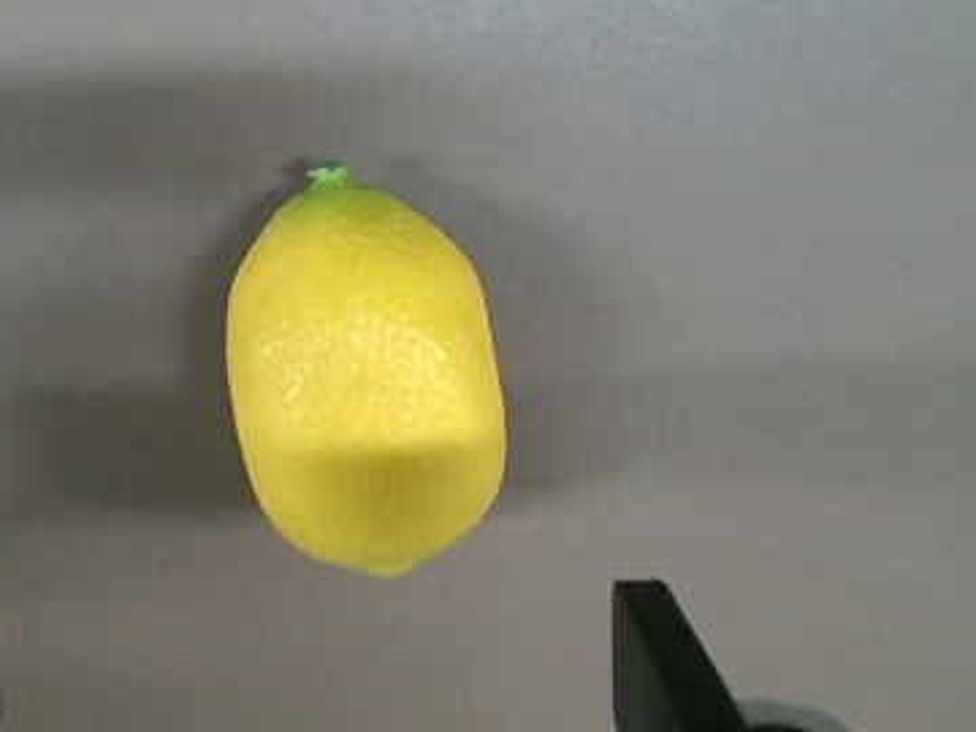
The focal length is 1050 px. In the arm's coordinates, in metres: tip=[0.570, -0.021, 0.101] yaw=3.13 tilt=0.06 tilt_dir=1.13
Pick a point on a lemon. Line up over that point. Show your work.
Lemon: pixel (364, 389)
Spot straight below the gripper: (325, 474)
Error right in the image ≈ 0.008 m
Error up in the image ≈ 0.018 m
Image right, in the arm's axes = (cos(yaw), sin(yaw)) = (cos(3.13), sin(3.13)) = (-1.000, 0.012)
Image up, in the arm's axes = (-sin(yaw), cos(yaw)) = (-0.012, -1.000)
Move = error right * image right + error up * image up = 0.008 * (-1.000, 0.012) + 0.018 * (-0.012, -1.000) = (-0.008, -0.018) m
Target = tip + move = (0.570, -0.021) + (-0.008, -0.018) = (0.562, -0.039) m
Distance to move = sqrt((-0.008)^2 + (-0.018)^2) = 0.01970 m
Lined up before the move (within 0.02 m)? 0.01970 < 0.02, so yes
